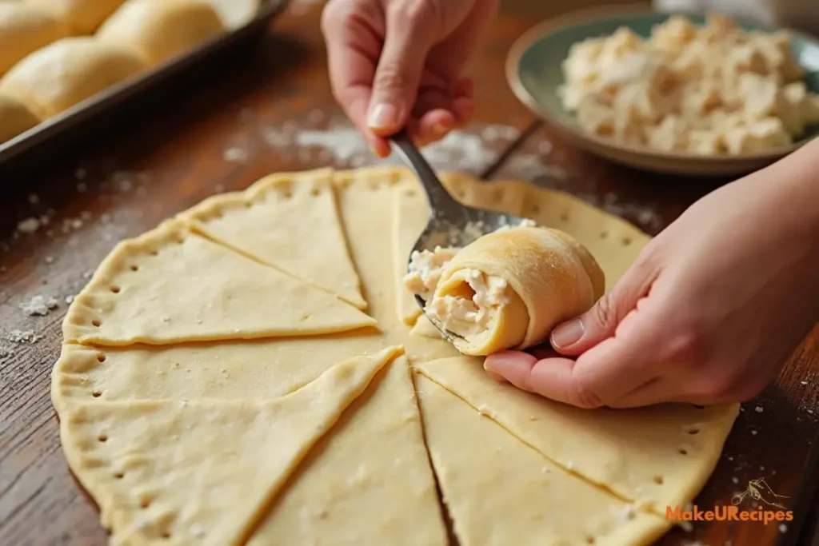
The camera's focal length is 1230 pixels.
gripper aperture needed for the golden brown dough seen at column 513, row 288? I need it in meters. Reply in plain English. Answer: Looks like 0.051 meters.
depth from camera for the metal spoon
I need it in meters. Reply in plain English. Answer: I'd estimate 0.606 meters.
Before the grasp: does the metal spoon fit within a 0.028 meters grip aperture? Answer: No
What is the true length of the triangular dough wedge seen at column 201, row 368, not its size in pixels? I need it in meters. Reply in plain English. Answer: I'd put the triangular dough wedge seen at column 201, row 368 at 0.150 meters.
